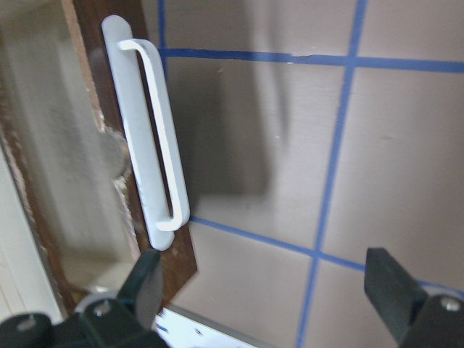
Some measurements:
Which direction and how far sideways to align the fingertips with the handle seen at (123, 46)?
10.5 cm to the left

In the image, to point at the handle, up or down for the end effector?
up

